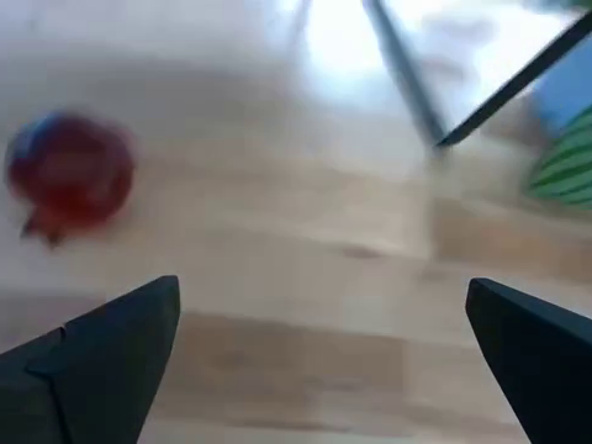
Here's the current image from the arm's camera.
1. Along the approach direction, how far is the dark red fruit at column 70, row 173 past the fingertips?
5.0 cm
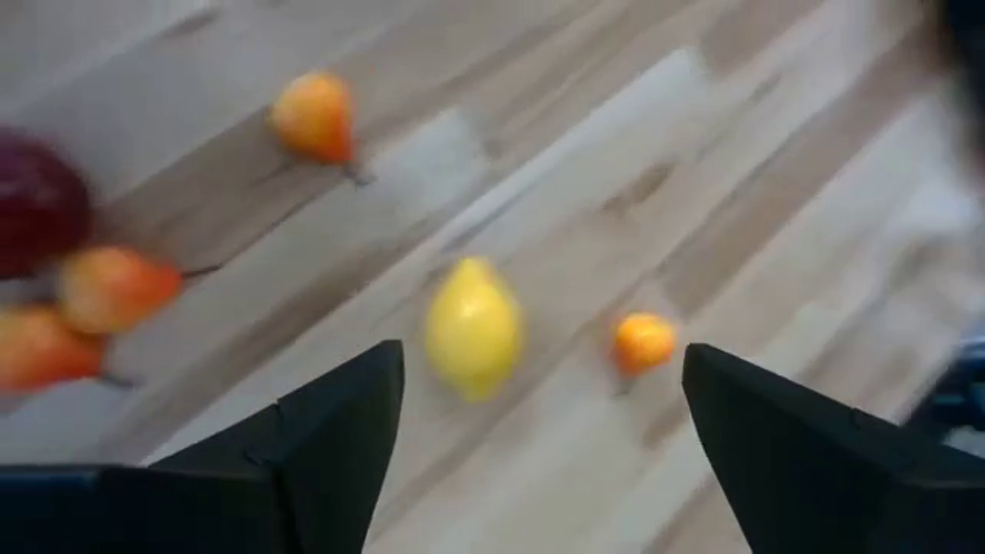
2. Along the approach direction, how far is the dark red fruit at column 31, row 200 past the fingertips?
6.1 cm
